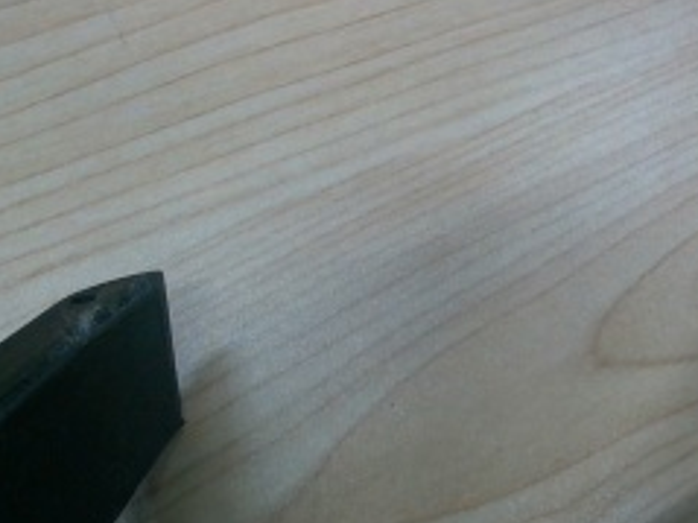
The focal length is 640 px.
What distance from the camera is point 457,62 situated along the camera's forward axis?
125mm

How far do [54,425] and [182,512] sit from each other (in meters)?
0.03

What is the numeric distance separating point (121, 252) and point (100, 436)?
4.7 centimetres

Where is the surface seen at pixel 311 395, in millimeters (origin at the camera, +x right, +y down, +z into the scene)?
(-6, 21, 99)

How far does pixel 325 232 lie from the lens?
111 millimetres

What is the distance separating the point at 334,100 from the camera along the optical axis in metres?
0.12

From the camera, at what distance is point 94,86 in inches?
5.17

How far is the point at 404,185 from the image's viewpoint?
11.4cm

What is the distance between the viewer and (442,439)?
9.4cm

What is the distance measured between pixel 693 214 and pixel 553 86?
0.04 m

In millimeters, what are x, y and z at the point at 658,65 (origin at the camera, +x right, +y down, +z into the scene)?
(61, -39, 120)

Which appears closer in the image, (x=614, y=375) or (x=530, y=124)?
(x=614, y=375)

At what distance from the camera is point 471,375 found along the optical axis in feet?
0.32

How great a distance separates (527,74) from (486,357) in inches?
2.31

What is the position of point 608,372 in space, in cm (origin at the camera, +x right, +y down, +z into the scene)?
(4.1, 1.7, 9.5)

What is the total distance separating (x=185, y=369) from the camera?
0.339ft

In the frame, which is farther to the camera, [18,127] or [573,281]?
[18,127]

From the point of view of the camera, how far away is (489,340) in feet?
0.33

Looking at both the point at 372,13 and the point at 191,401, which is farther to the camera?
the point at 372,13

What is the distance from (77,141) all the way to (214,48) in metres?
0.03

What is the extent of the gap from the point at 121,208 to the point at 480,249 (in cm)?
6.4
